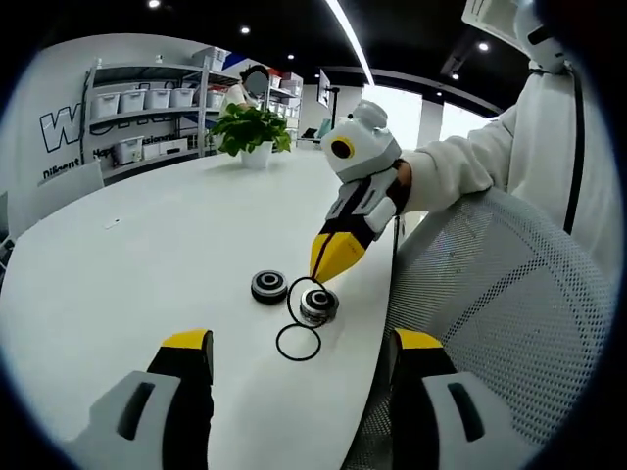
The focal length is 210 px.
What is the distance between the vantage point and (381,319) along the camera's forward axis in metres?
0.218

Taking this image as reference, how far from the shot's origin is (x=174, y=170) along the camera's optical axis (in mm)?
845

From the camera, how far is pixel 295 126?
14.099 ft

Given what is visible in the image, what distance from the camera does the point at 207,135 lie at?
2.229 meters

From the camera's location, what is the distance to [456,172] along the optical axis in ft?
0.764

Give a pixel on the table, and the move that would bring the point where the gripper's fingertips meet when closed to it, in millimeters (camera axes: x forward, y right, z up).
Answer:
(148, 245), offset (175, -295, 47)

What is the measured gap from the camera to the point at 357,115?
19.2 centimetres

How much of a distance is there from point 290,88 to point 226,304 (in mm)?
4786

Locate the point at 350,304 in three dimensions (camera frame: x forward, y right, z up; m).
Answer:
(0.239, 0.049, -0.079)

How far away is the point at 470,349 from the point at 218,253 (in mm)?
345

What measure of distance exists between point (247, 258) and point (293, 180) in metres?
0.498

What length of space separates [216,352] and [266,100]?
3.898m

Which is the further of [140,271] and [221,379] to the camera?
[140,271]

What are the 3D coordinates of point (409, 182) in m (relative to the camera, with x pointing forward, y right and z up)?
(0.225, 0.121, 0.069)

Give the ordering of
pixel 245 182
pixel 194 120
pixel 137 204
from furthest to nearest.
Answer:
1. pixel 194 120
2. pixel 245 182
3. pixel 137 204

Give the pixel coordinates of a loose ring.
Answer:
(299, 343)

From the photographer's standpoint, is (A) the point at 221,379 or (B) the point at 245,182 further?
(B) the point at 245,182

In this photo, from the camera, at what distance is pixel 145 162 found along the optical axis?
1.571 m

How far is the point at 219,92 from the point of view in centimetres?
211.0
